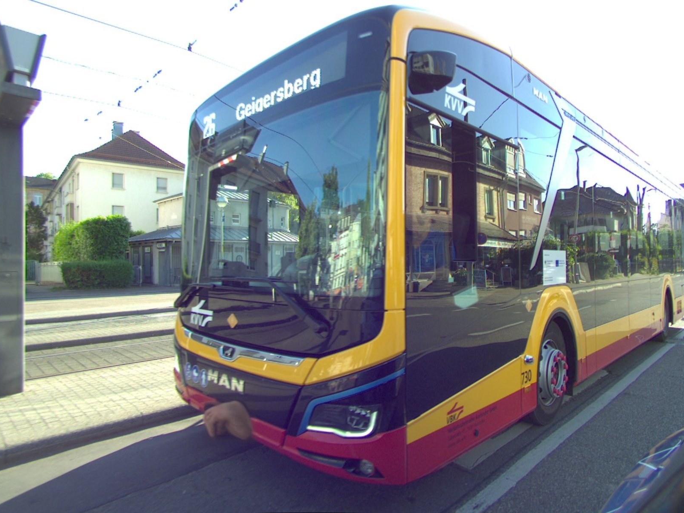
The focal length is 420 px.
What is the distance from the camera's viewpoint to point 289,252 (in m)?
3.28

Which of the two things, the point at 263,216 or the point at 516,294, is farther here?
the point at 263,216

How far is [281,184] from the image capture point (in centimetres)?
481

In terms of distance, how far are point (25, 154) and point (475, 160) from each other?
4.58 m

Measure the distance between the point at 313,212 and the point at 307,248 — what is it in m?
0.30

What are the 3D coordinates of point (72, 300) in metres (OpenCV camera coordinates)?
(-9.94, 1.56, 14.96)

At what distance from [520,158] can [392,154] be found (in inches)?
99.0

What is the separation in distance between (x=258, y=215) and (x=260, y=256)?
0.43 metres

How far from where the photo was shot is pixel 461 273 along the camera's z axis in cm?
309

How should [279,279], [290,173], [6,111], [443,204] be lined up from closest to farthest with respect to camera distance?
[279,279]
[290,173]
[443,204]
[6,111]

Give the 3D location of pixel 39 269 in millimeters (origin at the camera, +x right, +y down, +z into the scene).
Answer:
(-16363, 686, 21875)

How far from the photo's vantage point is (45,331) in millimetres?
7990

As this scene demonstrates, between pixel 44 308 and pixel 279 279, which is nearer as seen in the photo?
pixel 279 279

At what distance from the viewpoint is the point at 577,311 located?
438 centimetres

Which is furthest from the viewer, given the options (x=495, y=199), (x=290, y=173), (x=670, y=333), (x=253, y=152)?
(x=670, y=333)

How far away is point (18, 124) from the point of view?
4.27 m

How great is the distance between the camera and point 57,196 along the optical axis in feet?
163

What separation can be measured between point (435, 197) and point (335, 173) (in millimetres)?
1655

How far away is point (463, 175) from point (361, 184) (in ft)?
7.28

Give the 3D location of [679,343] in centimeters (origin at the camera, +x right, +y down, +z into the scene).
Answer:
(591, 146, 792)

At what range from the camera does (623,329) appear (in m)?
5.75

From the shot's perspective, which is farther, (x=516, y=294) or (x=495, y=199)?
(x=495, y=199)

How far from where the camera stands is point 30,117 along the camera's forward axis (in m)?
4.06
